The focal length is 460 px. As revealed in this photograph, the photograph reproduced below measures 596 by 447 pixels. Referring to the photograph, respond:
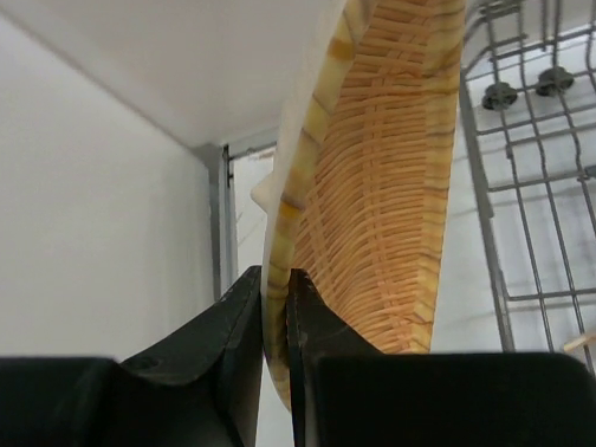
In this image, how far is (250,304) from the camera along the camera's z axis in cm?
10.7

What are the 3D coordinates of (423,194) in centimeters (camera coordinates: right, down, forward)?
(5.6, -1.3, 20.7)

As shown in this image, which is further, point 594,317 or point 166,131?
point 166,131

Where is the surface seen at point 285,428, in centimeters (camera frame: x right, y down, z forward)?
(-1.4, 22.7, 50.9)

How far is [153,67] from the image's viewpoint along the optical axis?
0.536 m

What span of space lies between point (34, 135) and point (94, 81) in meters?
0.123

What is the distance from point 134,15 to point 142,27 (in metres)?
0.016

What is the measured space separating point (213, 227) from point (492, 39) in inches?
17.33

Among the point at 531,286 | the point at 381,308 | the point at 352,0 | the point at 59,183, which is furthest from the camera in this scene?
the point at 59,183

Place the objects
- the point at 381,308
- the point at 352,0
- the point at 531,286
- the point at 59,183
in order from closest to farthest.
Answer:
the point at 352,0, the point at 381,308, the point at 531,286, the point at 59,183

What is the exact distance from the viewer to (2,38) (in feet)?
1.488

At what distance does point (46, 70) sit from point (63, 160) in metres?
0.099

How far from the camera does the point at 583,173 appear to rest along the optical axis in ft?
1.439

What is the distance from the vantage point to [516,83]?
0.483 metres

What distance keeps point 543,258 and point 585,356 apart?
96mm

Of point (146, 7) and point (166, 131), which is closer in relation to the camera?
point (146, 7)

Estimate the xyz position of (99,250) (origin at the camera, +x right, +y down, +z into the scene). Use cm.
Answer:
(-21.8, 2.9, 50.8)

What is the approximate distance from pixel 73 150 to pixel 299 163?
18.79 inches

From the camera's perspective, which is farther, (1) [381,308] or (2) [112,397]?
(1) [381,308]

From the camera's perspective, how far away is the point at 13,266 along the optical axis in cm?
41.1

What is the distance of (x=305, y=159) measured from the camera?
0.336ft

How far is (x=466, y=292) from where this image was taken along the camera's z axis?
467 mm

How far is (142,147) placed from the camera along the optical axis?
0.614 m
